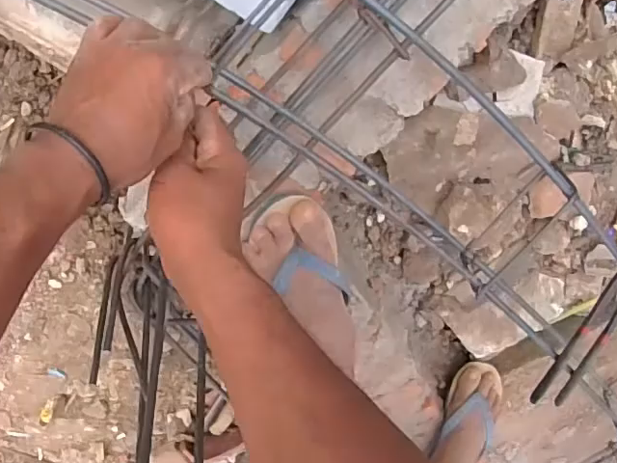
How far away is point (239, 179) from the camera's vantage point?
0.413 m

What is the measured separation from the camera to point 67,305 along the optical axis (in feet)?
2.964

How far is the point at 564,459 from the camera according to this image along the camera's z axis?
1.201 m

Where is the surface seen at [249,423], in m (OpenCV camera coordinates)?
(-0.033, 0.115, 0.345)

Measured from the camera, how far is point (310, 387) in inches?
13.04

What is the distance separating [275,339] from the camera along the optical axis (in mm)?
346

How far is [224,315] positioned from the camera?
0.362 meters

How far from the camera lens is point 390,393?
89.8cm

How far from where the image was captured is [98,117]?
32.2cm

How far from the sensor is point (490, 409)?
3.109 feet
